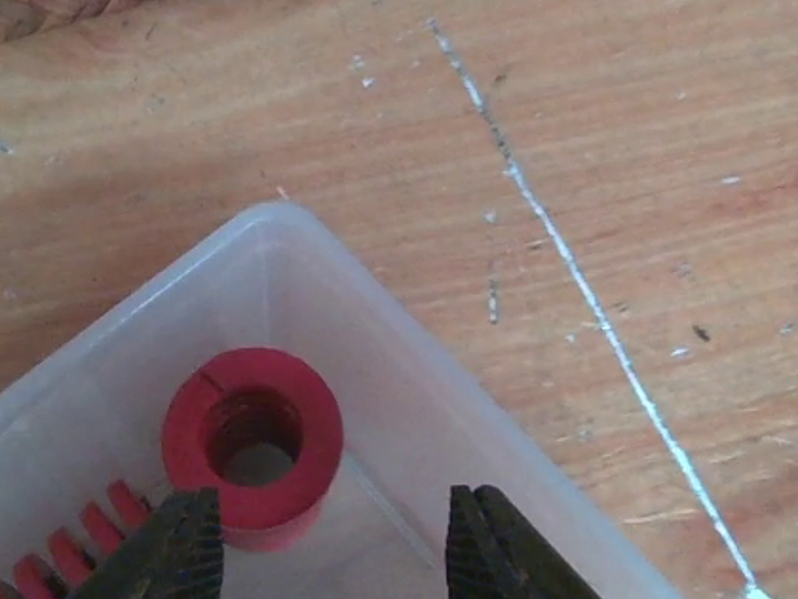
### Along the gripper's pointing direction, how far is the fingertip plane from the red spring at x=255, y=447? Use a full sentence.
In the pointing direction, the distance still to close between the jaws and the red spring at x=255, y=447 is 3.9cm.

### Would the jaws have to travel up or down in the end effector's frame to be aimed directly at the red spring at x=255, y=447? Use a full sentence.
In the gripper's frame, the vertical direction toward the red spring at x=255, y=447 is down.

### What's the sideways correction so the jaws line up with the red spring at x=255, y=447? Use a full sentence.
Compared with the fingertips, the red spring at x=255, y=447 sits off to the side by 1.4cm to the left.

